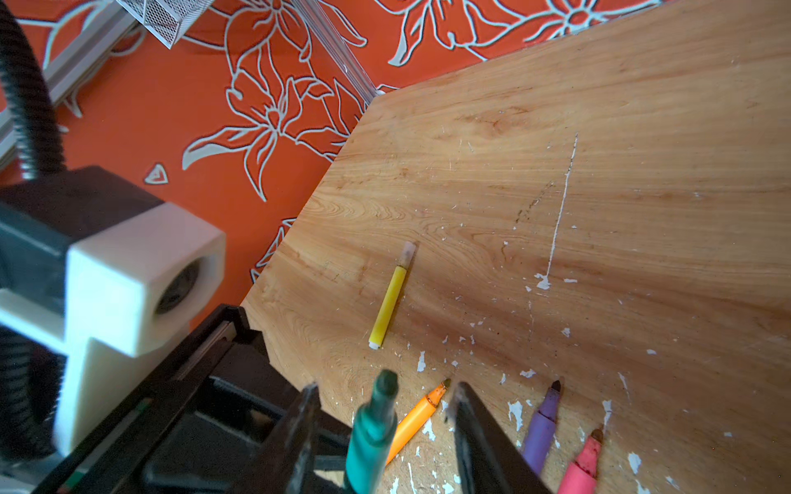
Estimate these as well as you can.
The alignment correction needed for the purple pen near x=539, y=434 in the gripper's frame is 110 mm to the right and 115 mm down.
The yellow pen near x=388, y=304 lies roughly 251 mm from the fingertips.
In camera coordinates, the purple pen near x=539, y=434 has a depth of 194 mm.
